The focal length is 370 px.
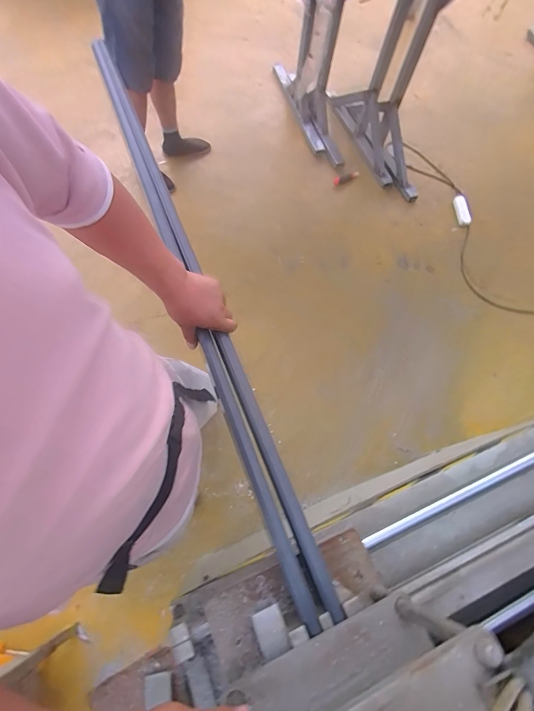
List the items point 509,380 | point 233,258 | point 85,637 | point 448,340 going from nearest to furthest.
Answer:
point 85,637, point 509,380, point 448,340, point 233,258

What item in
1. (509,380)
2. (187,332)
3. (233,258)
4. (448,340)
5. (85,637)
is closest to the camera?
(187,332)

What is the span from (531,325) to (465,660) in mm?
1771

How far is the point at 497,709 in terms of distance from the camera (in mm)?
286

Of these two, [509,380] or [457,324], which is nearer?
[509,380]

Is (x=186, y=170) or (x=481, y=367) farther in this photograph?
(x=186, y=170)

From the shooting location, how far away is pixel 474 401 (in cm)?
158.3

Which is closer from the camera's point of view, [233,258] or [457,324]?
[457,324]

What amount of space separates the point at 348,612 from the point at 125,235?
1.912ft

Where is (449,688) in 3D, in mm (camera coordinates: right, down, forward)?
(154, 280, 309)

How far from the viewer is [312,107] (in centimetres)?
210.0

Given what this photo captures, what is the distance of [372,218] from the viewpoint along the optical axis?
200.7 cm

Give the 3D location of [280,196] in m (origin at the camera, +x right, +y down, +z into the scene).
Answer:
(0.077, -0.882, 2.034)

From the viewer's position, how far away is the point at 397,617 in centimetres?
46.8

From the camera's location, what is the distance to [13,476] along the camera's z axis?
0.250m

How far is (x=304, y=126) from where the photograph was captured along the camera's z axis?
2.107 metres

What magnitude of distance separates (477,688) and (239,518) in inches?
44.86

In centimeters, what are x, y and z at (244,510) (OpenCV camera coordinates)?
(-8.5, 57.8, 136.5)

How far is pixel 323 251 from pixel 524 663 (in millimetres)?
1872

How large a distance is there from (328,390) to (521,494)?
3.348ft

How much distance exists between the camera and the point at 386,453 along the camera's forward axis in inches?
58.93

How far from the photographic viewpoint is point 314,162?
6.937 ft

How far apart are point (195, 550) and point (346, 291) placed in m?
1.380
